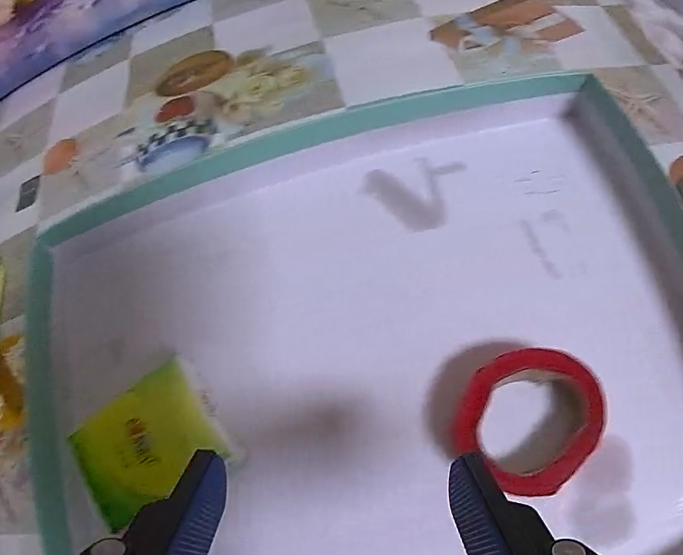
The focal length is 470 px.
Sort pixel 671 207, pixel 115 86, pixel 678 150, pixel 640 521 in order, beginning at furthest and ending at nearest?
pixel 115 86, pixel 678 150, pixel 671 207, pixel 640 521

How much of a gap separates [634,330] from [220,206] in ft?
0.654

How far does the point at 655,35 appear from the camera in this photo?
244 millimetres

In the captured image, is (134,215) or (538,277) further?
(134,215)

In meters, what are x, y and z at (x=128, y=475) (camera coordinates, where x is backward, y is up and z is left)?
(-0.154, -0.073, 0.082)

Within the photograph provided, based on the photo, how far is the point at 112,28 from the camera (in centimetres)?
31.7

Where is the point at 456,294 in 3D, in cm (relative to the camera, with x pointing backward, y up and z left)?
(-19.0, -0.6, -4.7)

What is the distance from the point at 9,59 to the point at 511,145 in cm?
40.3

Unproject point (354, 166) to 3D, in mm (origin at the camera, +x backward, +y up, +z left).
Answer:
(-222, 54, -6)

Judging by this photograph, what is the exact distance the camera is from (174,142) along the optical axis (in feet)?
0.828

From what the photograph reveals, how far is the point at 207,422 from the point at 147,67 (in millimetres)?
258

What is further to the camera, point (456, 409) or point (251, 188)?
point (251, 188)

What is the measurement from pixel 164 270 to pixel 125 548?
16.4 cm

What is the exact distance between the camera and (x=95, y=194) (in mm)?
249

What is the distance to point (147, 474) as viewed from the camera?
0.154 m

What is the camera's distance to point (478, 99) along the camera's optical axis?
0.680 ft

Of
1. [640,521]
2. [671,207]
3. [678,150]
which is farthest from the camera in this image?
[678,150]

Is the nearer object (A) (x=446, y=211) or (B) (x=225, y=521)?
(B) (x=225, y=521)

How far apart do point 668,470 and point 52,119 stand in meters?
0.428

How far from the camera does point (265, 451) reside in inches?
6.89

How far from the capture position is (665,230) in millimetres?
178

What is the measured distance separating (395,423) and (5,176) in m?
0.319

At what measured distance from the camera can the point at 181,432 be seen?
0.157m
